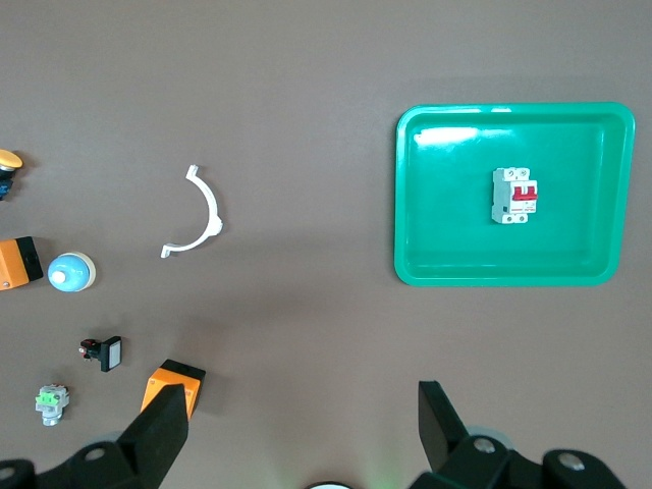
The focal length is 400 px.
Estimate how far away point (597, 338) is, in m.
0.63
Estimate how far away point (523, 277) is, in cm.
59.0
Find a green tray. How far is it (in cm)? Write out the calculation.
Position in the image: (576, 147)
Opposite edges: (395, 194), (626, 194)
Size in pixels = 626 - 395 = 231 px
True size ≈ 33.1 cm
Distance = focal length * true size / size in pixels = 400 * 33.1 / 231 = 57.3 cm
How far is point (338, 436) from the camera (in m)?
0.68
